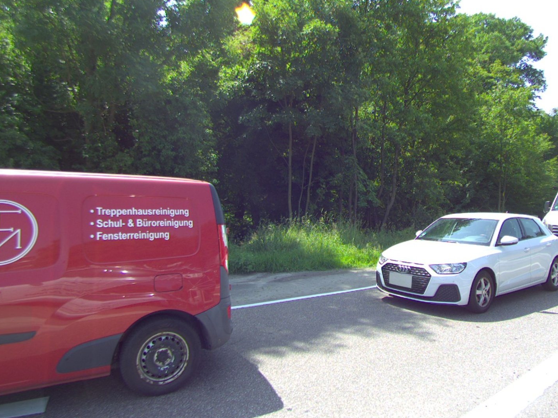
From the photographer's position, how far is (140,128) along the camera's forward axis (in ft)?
37.2

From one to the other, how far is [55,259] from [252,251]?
822cm

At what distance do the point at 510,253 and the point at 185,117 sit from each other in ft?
31.7

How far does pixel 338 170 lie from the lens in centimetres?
1674

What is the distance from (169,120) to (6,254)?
9.93 meters

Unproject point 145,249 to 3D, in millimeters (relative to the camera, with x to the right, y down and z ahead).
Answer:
(-1062, 310, 3213)

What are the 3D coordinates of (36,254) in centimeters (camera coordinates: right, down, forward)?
(-171, 31, 291)

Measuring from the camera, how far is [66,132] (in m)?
11.9

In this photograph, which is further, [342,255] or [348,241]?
[348,241]

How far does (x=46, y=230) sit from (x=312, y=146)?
16.9 meters

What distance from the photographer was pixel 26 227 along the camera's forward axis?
2.91 m

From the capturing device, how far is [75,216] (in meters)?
3.04

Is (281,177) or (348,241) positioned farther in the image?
(281,177)

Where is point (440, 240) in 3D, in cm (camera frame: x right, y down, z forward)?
(263, 49, 616)

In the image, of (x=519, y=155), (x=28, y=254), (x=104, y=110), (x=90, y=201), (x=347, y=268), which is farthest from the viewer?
(x=519, y=155)

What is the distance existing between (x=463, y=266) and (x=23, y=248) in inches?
199

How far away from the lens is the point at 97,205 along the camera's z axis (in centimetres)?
313

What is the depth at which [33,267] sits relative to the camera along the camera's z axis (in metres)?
2.89

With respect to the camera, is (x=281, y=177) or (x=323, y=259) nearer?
(x=323, y=259)

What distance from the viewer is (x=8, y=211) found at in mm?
2888

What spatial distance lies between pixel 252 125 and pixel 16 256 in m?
14.8

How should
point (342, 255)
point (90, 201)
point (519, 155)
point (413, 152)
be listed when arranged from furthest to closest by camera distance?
point (519, 155)
point (413, 152)
point (342, 255)
point (90, 201)

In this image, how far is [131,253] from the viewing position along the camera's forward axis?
3155 mm
